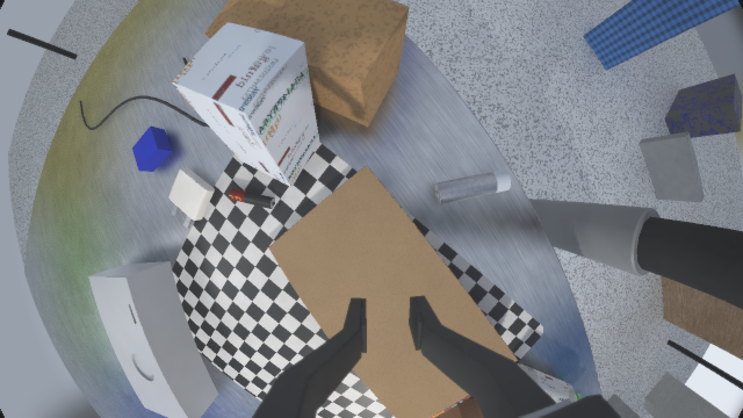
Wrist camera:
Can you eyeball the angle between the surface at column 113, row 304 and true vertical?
90 deg
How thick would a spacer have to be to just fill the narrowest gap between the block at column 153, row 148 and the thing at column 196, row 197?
35 millimeters
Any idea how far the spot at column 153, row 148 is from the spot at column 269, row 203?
151 millimeters
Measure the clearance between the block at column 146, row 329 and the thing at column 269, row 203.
121 millimeters
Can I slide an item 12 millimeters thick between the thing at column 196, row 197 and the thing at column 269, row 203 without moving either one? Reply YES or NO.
YES
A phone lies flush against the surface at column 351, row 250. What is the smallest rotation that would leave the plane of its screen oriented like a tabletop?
16 deg
